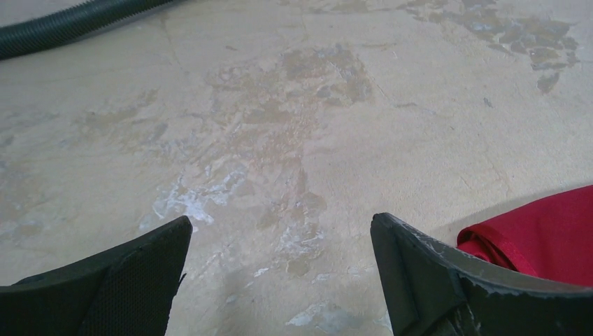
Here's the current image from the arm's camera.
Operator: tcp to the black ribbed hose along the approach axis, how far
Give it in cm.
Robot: 20.1 centimeters.
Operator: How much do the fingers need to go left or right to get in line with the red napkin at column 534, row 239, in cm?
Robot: Right 13.9 centimeters.
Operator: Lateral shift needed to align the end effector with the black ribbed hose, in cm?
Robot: Left 24.5 centimeters.
